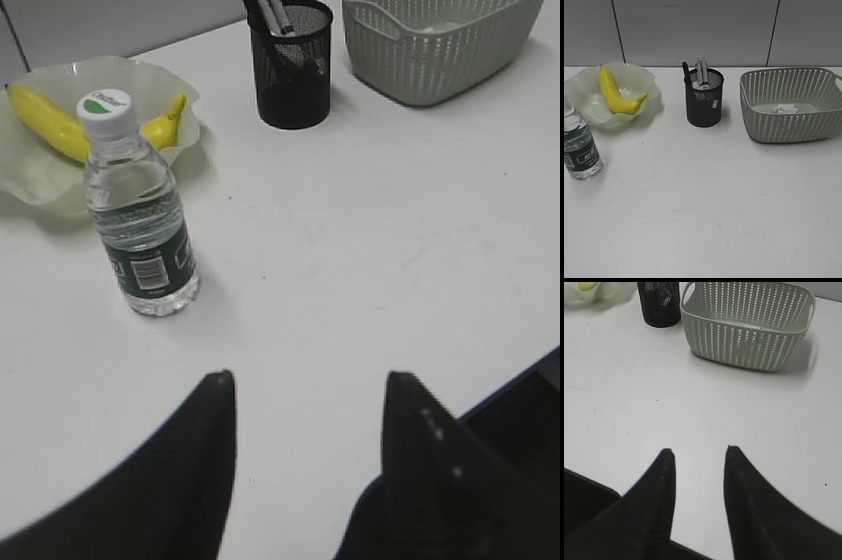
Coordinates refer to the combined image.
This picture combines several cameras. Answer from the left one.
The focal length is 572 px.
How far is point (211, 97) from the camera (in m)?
0.64
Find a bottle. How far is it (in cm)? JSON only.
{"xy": [138, 223], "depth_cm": 36.4}
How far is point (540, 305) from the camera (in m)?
0.43
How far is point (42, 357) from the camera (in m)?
0.41
